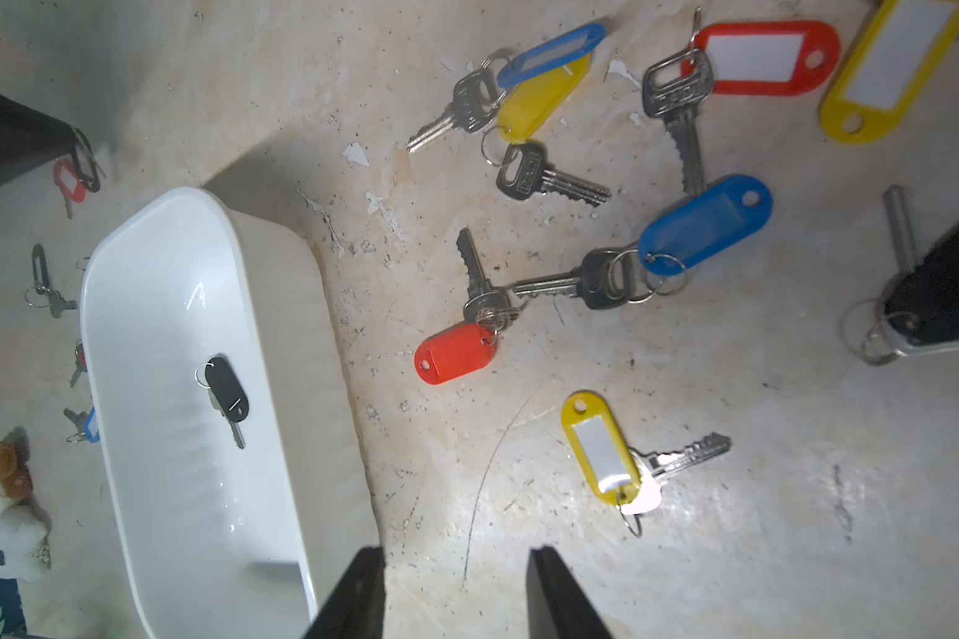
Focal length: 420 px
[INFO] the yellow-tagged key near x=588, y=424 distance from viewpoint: 0.186 m
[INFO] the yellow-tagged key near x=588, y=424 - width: 0.021 m
